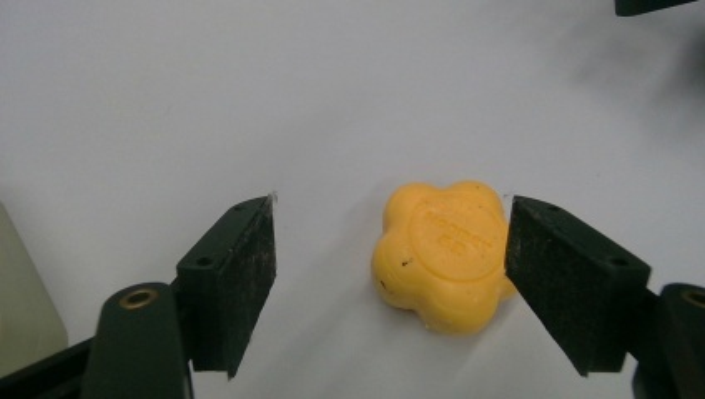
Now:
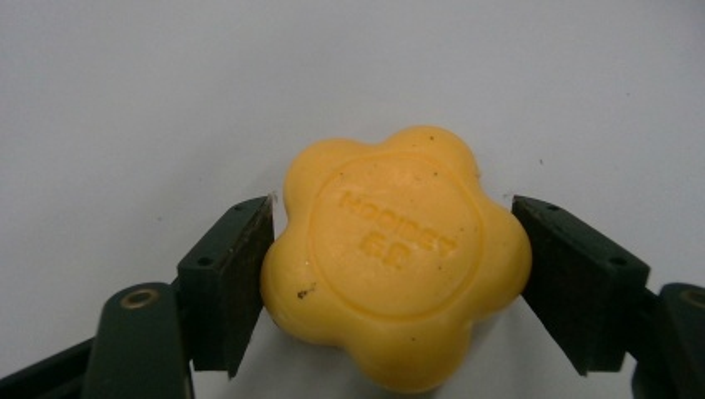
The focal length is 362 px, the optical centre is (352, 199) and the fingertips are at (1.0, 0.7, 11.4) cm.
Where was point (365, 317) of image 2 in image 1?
[437, 280]
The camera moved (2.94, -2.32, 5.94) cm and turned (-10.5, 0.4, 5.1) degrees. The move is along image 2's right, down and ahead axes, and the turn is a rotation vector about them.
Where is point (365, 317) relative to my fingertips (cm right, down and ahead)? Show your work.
In image 1: (437, 280)
Lens distortion: small
Corrected for the turn = (437, 280) rotated by (10.5, -0.4, -5.1) degrees = (436, 205)
Parallax in y = 205 - 317 = -112 px
Pixels from centre = 205 - 199 = 6 px
Depth = (focal length * move down - pixels from centre * move ahead) / parallax = (362 * (-2.32) - 6 * 5.94) / (-112) = (-839.84 - 35.64) / (-112) = -875.48 / (-112) = 7.8 cm
Right of the camera = (x - centre x) * depth / focal length = (365 - 352) * 7.8 / 362 = 0.3 cm
Down from the camera = (y - centre y) * depth / focal length = (317 - 199) * 7.8 / 362 = 2.5 cm
From the fingertips = (right, down, depth) - fingertips = (0.3, 2.5, 7.8) - (1.0, 0.7, 11.4) = (-0.7, 1.8, -3.6) cm
Between the fingers? maybe
